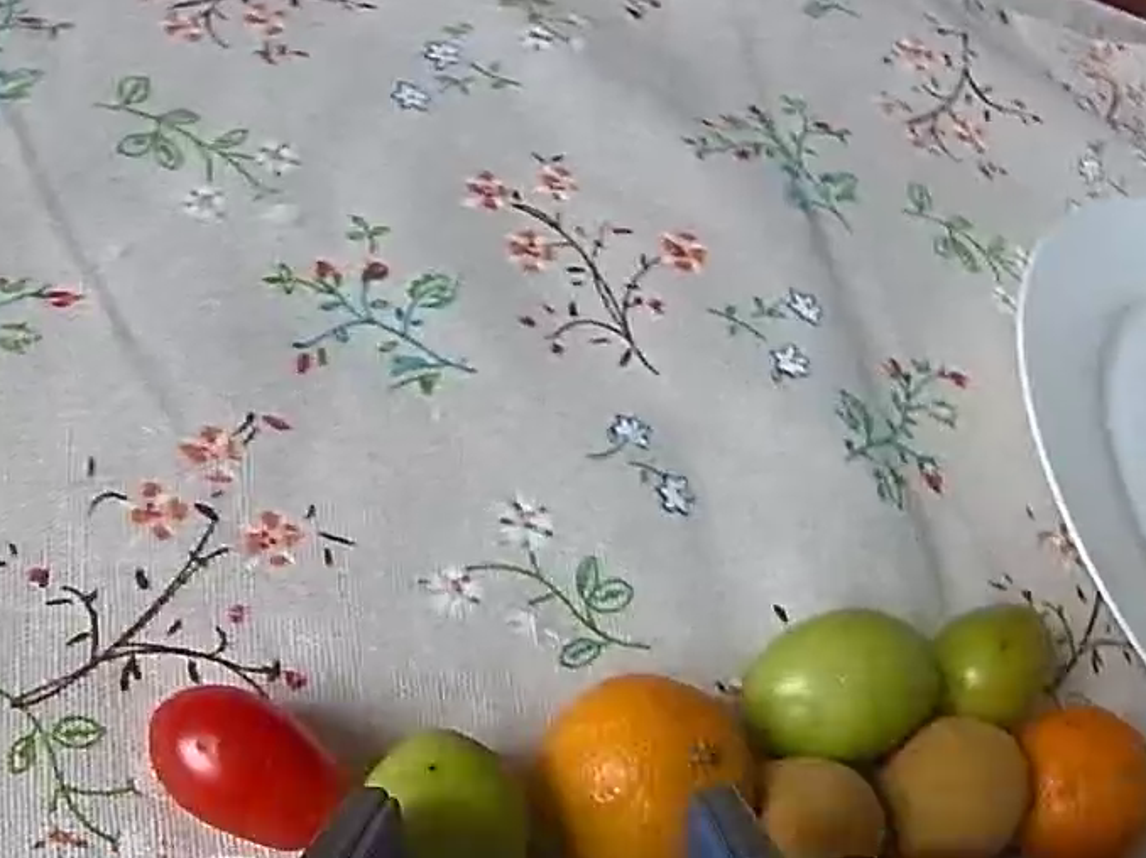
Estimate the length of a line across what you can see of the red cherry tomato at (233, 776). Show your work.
Physical size ≈ 2.0 cm
Endpoints: (206, 821), (277, 706)
Apparent size = sqrt((277 - 206)^2 + (821 - 706)^2) = 135 px
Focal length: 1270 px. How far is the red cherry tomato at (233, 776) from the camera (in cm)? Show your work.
Depth = focal length * physical size / apparent size = 1270 * 2.0 / 135 = 18.8 cm
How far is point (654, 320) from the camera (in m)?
0.27
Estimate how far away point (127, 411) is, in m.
0.21
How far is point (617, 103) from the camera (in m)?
0.30
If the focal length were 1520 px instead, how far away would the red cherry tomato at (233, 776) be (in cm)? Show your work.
Depth = focal length * physical size / apparent size = 1520 * 2.0 / 135 = 22.5 cm
